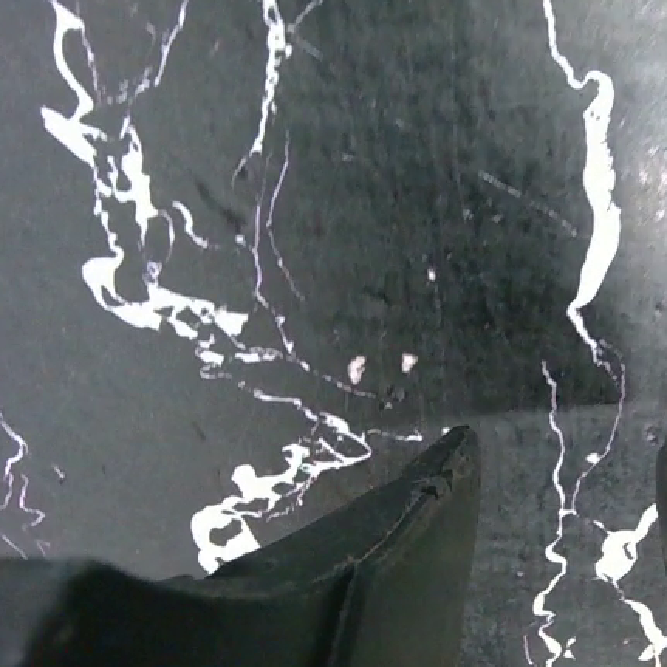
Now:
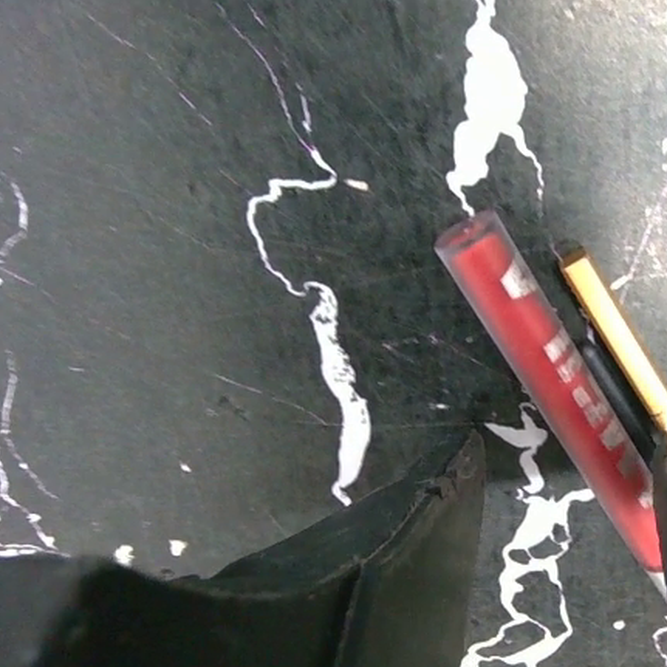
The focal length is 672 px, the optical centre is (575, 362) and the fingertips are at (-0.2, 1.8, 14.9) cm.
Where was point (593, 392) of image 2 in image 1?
out of view
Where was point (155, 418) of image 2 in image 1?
[413, 218]
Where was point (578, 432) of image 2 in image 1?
out of view
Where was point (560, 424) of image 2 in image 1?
out of view
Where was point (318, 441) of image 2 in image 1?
[564, 255]
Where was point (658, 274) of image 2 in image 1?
out of view
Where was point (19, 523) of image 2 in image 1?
[265, 325]
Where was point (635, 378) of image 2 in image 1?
out of view
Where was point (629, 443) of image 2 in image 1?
out of view
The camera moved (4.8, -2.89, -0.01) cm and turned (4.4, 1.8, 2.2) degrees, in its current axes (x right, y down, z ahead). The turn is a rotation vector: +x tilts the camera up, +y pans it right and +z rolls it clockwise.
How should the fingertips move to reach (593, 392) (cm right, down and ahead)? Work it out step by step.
Same point in image 1: out of view, so can't triangulate
Depth ≈ 13.8 cm
Right of the camera = (x - centre x) × depth / focal length = (593 - 575) × 13.8 / 672 = 0.4 cm
Down from the camera = (y - centre y) × depth / focal length = (392 - 362) × 13.8 / 672 = 0.6 cm
From the fingertips = (right, down, depth) - fingertips = (0.4, 0.6, 13.8) - (-0.2, 1.8, 14.9) = (0.6, -1.2, -1.1) cm
Between the fingers? maybe
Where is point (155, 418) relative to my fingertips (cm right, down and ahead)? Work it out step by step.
Same point in image 1: (413, 218)
Lens distortion: small
With the camera's turn undone = (413, 218) rotated by (-4.4, -1.8, -2.2) degrees = (388, 277)
Shift in x = 388 - 155 = 233 px
Pixels from centre = 388 - 575 = -187 px
Depth = (focal length × move right - pixels from centre × move ahead) / shift = (672 × 4.8 - (-187) × (-0.01)) / 233 = (3225.6 - 1.87) / 233 = 3223.73 / 233 = 13.8 cm
Right of the camera = (x - centre x) × depth / focal length = (155 - 575) × 13.8 / 672 = -8.6 cm
Down from the camera = (y - centre y) × depth / focal length = (418 - 362) × 13.8 / 672 = 1.2 cm
From the fingertips = (right, down, depth) - fingertips = (-8.6, 1.2, 13.8) - (-0.2, 1.8, 14.9) = (-8.4, -0.6, -1.1) cm
Between the fingers? no
